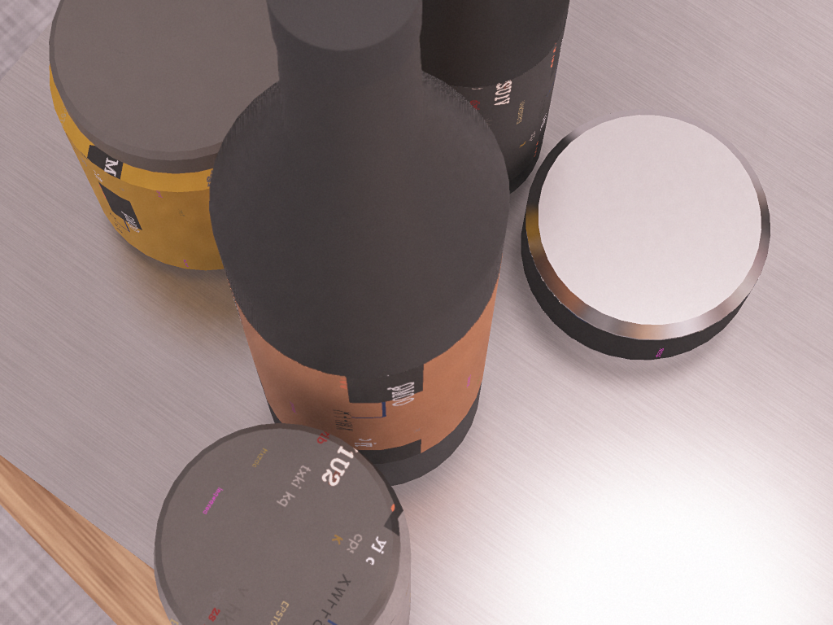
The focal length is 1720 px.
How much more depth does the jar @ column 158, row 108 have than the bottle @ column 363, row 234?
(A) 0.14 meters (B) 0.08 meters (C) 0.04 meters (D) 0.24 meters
(A) 0.14 meters
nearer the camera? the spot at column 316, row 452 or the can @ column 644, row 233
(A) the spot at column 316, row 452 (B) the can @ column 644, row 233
(A) the spot at column 316, row 452
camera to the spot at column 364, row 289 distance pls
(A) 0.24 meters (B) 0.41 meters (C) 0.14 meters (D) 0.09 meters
(B) 0.41 meters
